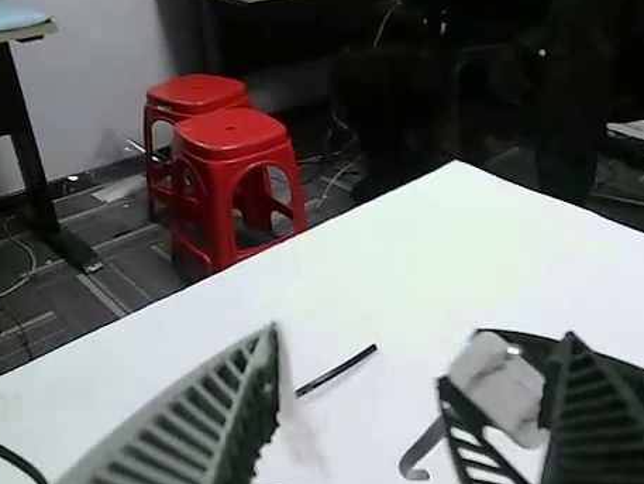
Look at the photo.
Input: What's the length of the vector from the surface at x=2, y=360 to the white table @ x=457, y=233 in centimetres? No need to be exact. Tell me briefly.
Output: I'd say 92 centimeters.
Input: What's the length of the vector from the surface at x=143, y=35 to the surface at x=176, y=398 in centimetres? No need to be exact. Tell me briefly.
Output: I'd say 164 centimeters.
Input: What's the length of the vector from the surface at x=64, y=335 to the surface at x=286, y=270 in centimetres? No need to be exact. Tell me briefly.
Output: I'd say 81 centimeters.
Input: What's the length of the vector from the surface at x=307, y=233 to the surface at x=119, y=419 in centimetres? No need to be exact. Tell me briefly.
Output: I'd say 21 centimeters.
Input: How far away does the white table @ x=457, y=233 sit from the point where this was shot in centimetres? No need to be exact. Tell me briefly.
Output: I'd estimate 52 centimeters.
